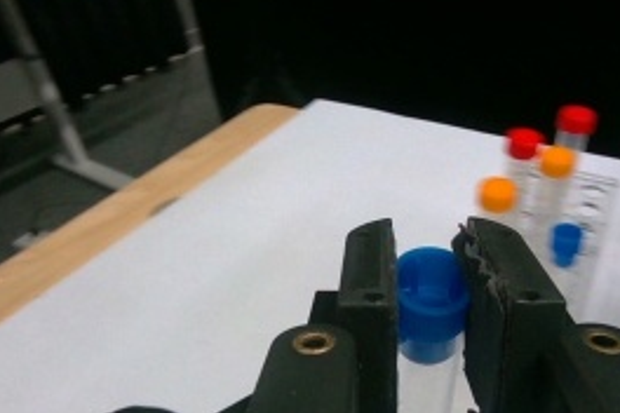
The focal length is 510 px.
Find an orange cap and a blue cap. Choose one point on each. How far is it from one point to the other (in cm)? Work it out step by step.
Orange cap: pixel (499, 191), depth ~ 28.1 cm
Blue cap: pixel (433, 296), depth ~ 9.6 cm
Gap in the image plane ~ 6.8 cm
Depth gap = 28.1 - 9.6 = 18.5 cm
Straight-line distance = sqrt(gap in the image plane**2 + depth gap**2) = sqrt(6.8**2 + 18.5**2) = 19.7 cm
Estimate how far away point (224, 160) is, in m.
0.588
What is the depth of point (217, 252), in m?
0.436
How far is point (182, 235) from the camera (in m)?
0.454
